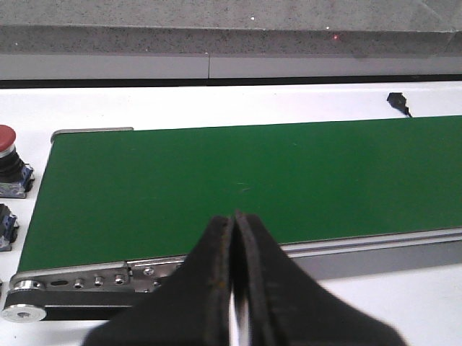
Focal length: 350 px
> aligned with the green conveyor belt seen at (238, 181) within 5 centimetres?
a. Yes
b. No
b
> How far do I need to slide sideways to line up with the red button seen at (8, 154)?
a. right by 21 centimetres
b. left by 21 centimetres
b
> Estimate how much forward motion is left before the fingertips come level with the red button seen at (8, 154).
a. 56 centimetres
b. 23 centimetres
c. 36 centimetres
b
